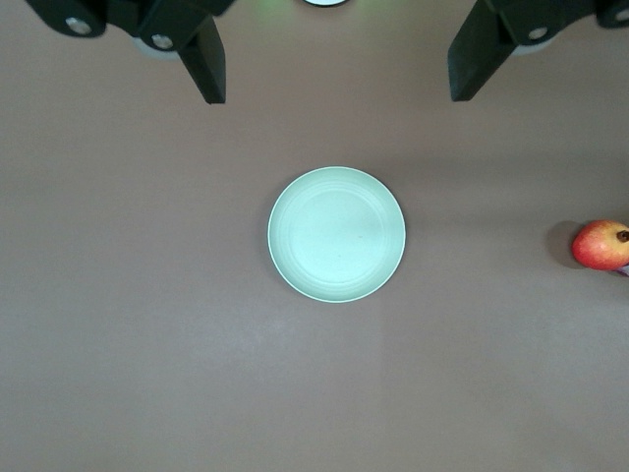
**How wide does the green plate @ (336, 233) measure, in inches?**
roughly 9.0 inches

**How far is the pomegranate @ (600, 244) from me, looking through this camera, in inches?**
roughly 22.7 inches

